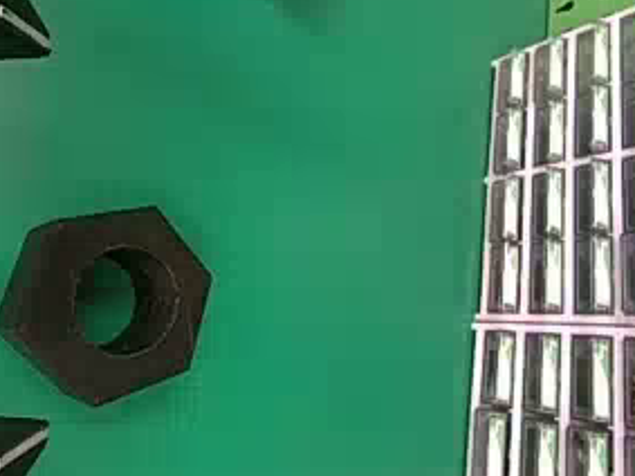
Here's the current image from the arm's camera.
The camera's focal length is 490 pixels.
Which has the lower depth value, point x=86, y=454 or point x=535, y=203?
Point x=86, y=454

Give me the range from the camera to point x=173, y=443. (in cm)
28.7cm

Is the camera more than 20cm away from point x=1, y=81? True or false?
True

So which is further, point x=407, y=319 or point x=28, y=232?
Point x=407, y=319

